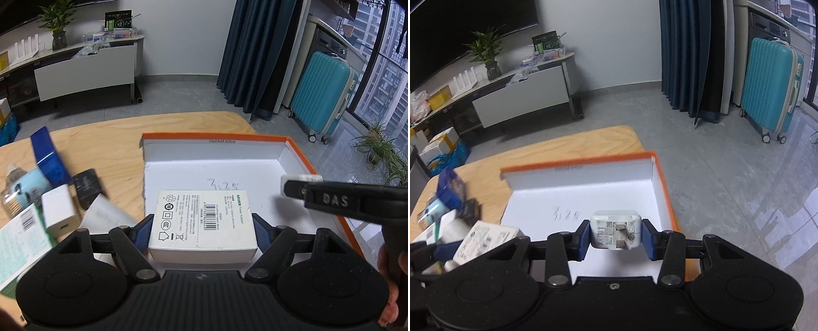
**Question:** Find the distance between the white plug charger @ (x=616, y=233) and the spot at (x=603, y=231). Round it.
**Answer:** Roughly 1 cm

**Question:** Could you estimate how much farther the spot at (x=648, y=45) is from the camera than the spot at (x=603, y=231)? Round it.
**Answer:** Roughly 121 cm

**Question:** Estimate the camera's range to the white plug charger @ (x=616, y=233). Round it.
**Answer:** Roughly 12 cm

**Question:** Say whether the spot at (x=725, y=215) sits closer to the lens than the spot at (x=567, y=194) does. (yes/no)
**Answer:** No

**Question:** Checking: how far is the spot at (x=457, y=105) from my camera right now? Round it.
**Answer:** Roughly 100 cm

